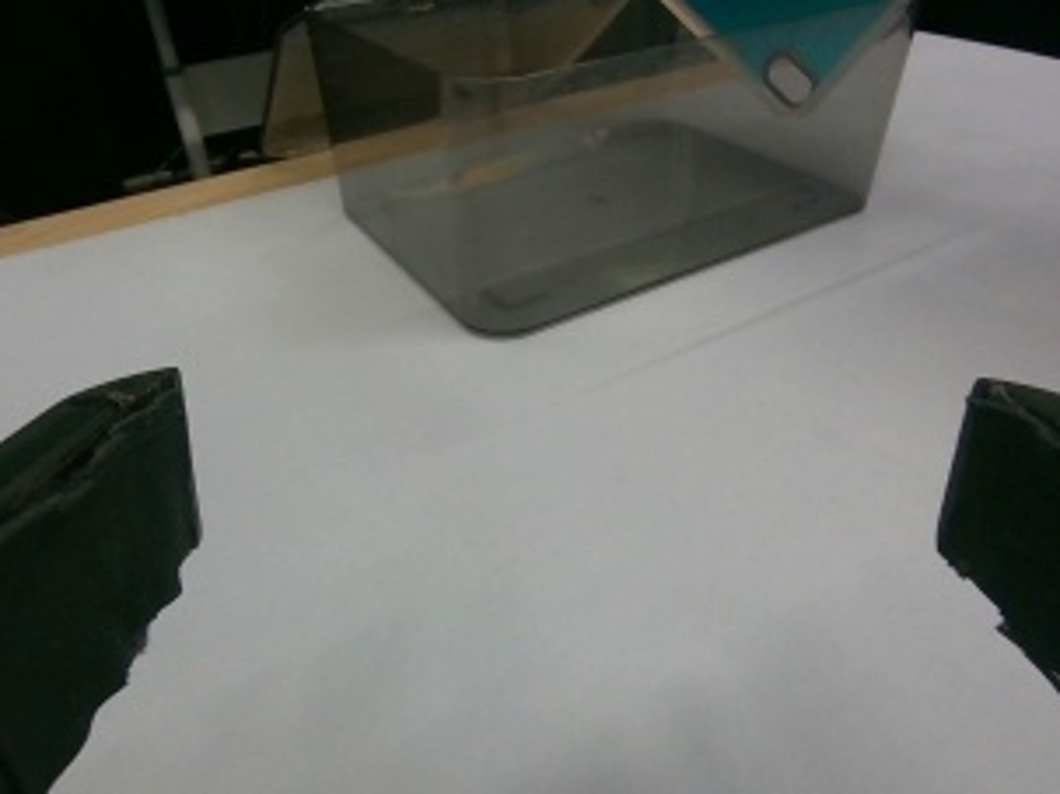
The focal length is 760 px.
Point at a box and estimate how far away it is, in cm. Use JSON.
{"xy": [596, 218], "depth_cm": 28.6}
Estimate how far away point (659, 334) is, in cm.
29.5
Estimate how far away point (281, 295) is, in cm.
33.3
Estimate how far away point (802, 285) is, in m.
0.320
